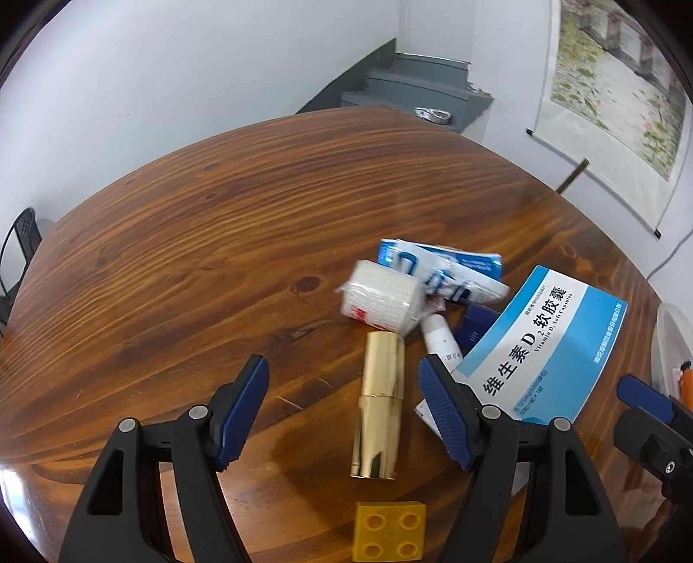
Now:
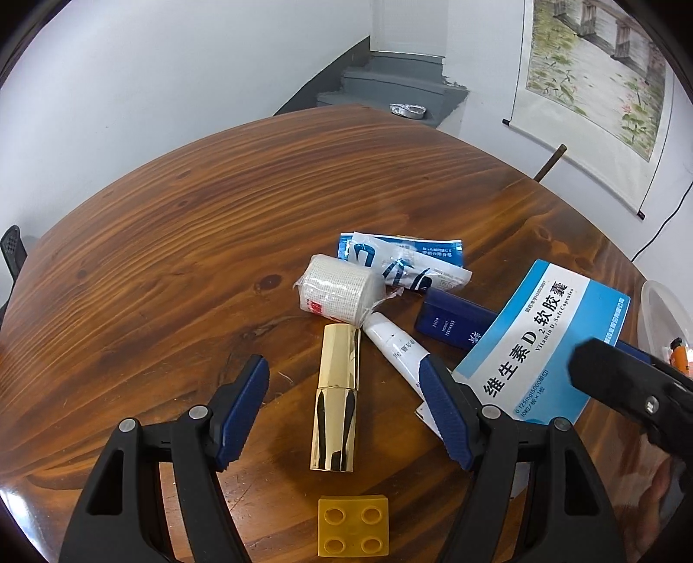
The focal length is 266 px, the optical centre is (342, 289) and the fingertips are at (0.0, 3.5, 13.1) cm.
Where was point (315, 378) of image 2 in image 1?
[355, 385]
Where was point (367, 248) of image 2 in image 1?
[410, 257]
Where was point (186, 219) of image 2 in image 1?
[216, 212]
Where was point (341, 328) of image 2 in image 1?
[384, 336]
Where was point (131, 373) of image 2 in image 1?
[155, 369]
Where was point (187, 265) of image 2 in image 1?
[218, 260]
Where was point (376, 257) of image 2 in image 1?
[418, 266]
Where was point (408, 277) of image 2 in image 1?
[448, 288]
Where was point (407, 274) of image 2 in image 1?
[447, 285]
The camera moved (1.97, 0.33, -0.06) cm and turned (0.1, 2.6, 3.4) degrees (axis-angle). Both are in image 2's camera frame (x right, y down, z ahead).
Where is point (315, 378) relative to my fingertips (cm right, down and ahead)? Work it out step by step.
In image 1: (355, 385)
Lens distortion: small
Without the rotation = (355, 385) rotated by (-0.1, -2.6, -3.4) degrees = (349, 385)
Parallax in x = 349 − 315 = 34 px
Pixels from centre = 349 − 342 = 7 px
Depth = (focal length × move right − pixels from centre × move ahead) / parallax = (266 × 1.97 − 7 × (-0.06)) / 34 = (524.02 − (-0.42)) / 34 = 524.44 / 34 = 15.4 cm
Right of the camera ≈ -1.7 cm
Down from the camera ≈ 5.4 cm
Offset = (right, down, depth) − fingertips = (-1.7, 5.4, 15.4) − (0.0, 3.5, 13.1) = (-1.7, 1.9, 2.3) cm
Between the fingers? no
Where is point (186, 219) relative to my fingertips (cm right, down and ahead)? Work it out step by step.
In image 1: (216, 212)
Lens distortion: too large to triangulate
Depth by eye ≈ 25.9 cm
Right of the camera ≈ -17.8 cm
Down from the camera ≈ -8.0 cm
Offset = (right, down, depth) − fingertips = (-17.8, -8.0, 25.9) − (0.0, 3.5, 13.1) = (-17.8, -11.5, 12.8) cm
Between the fingers? no
